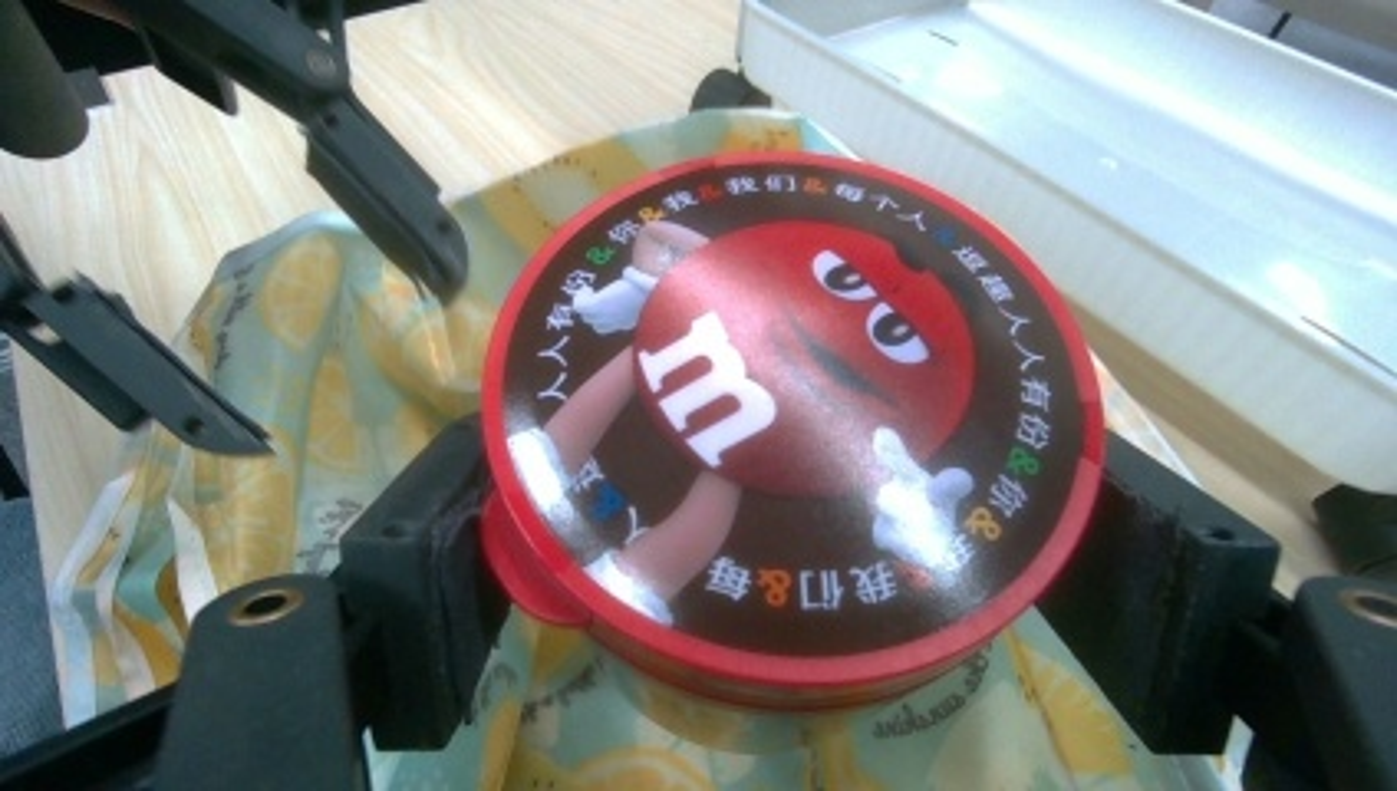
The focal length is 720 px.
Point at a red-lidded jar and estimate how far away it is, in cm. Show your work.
Pixel: (792, 410)
Opposite edges: (485, 431), (1098, 431)
Apparent size = 1098 - 485 = 613 px
Physical size ~ 6.1 cm
Depth = focal length * physical size / apparent size = 720 * 6.1 / 613 = 7.2 cm
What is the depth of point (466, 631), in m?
0.072
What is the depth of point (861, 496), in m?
0.067
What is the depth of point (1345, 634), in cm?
5.7
